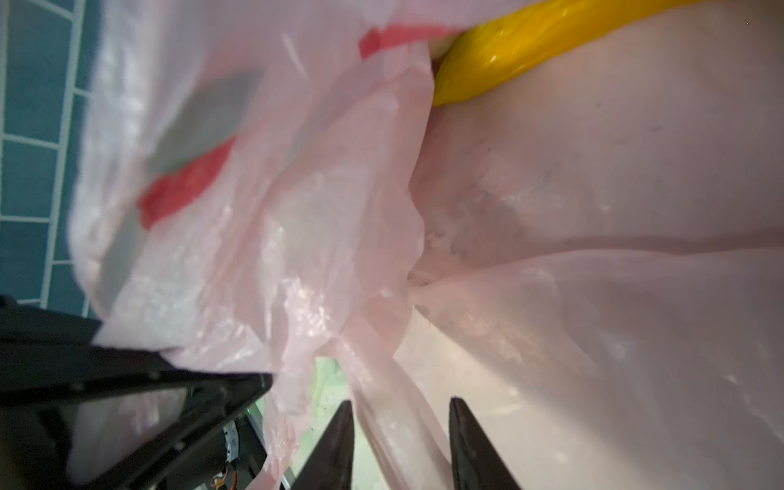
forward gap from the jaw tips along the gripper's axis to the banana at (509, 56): 91 millimetres
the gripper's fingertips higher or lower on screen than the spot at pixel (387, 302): lower
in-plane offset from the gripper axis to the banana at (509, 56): right 53 millimetres / up 108 millimetres
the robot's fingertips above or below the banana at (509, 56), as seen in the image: below
